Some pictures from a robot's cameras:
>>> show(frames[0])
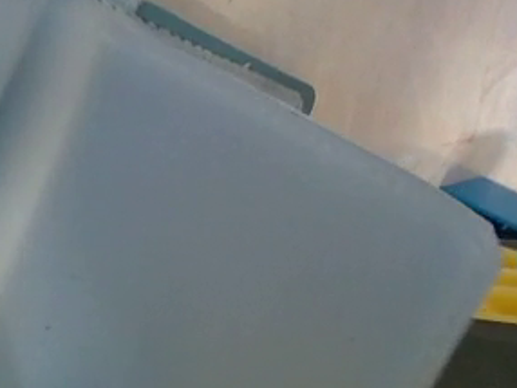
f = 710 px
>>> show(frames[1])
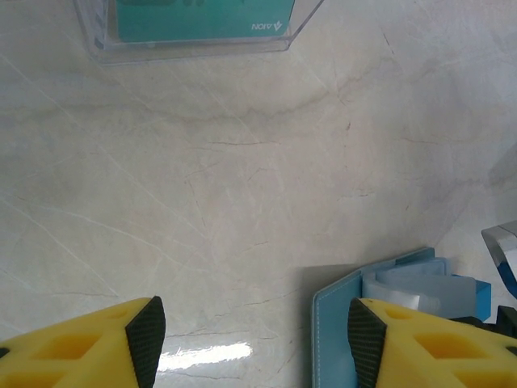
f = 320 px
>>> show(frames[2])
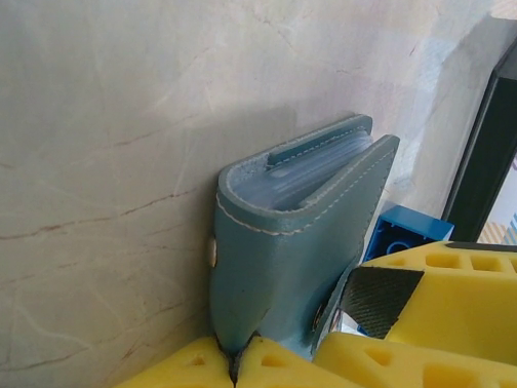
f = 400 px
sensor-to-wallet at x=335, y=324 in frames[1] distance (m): 0.201
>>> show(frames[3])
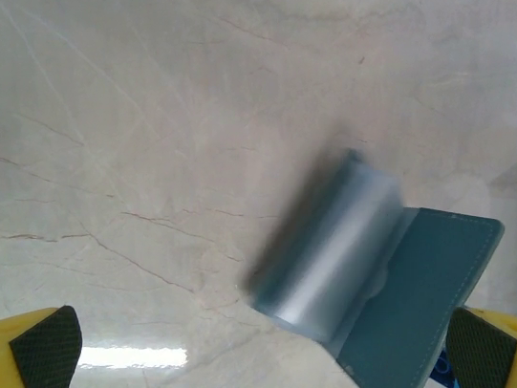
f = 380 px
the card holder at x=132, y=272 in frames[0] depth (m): 0.080
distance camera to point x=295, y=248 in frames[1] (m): 0.193
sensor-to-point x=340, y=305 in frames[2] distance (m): 0.132
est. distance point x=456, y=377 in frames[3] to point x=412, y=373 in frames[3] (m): 0.098
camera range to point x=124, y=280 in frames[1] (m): 0.140
